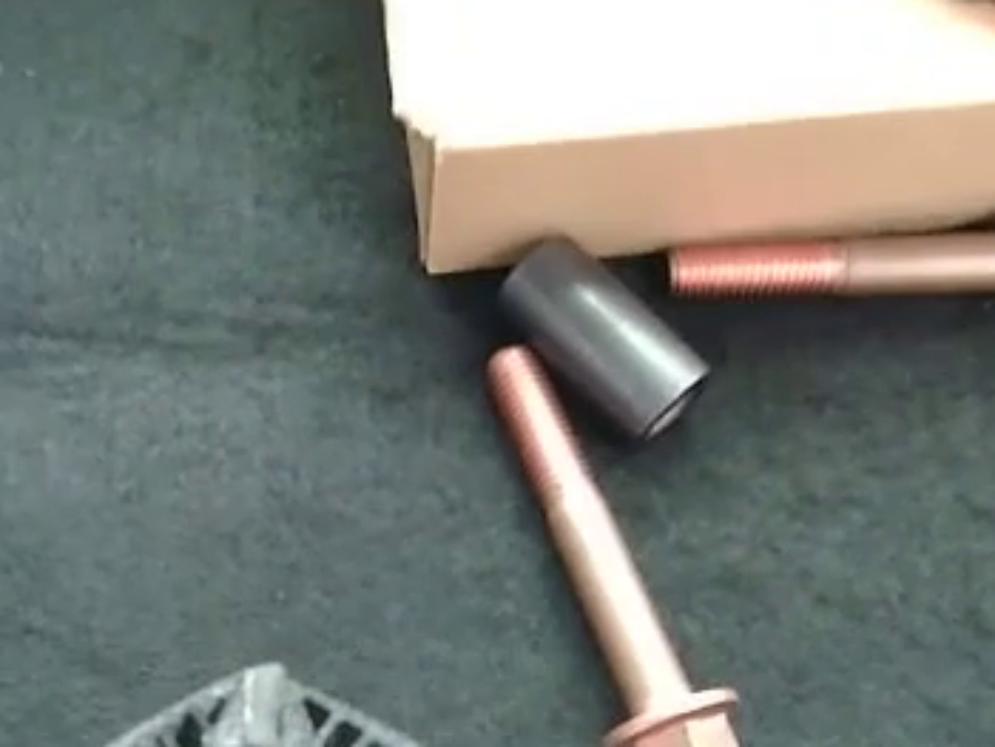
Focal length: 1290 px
Input: Teleop here, how wide is the loose dark sleeve so I can set the jaws? [centimeters] Round it. Don't use digits.
Output: two centimetres
Input: Estimate the actual length of the loose dark sleeve. [centimeters] Round it. Don't use digits.
Output: four centimetres
